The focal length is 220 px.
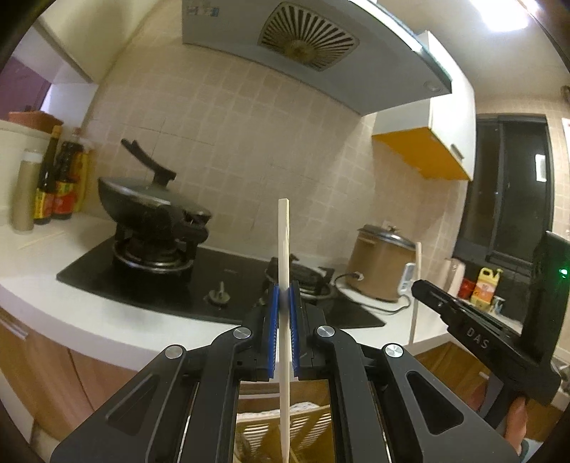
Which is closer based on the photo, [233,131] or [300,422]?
[300,422]

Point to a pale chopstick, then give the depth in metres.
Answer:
(284,249), 0.128 metres

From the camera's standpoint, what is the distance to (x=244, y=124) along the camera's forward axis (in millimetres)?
743

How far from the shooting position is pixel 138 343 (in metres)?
0.21

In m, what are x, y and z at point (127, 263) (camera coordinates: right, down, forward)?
(-0.339, 0.058, 0.380)

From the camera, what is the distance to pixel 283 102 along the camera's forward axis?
0.77m

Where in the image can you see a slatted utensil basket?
(313,427)

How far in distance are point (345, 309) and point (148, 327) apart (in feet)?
1.52

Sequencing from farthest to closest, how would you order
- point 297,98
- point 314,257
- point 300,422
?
point 314,257 > point 297,98 > point 300,422

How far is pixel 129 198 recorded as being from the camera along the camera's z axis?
322mm

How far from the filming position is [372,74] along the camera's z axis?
590 millimetres

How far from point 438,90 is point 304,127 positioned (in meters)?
0.56

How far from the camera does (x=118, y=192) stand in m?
0.32

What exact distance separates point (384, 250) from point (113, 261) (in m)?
0.79

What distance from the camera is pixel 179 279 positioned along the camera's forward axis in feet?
1.37

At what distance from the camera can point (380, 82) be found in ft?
2.00

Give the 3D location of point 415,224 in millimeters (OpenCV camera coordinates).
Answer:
(819, -71, 1199)

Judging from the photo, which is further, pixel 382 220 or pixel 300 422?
pixel 382 220

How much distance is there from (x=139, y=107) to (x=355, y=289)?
107.5 cm
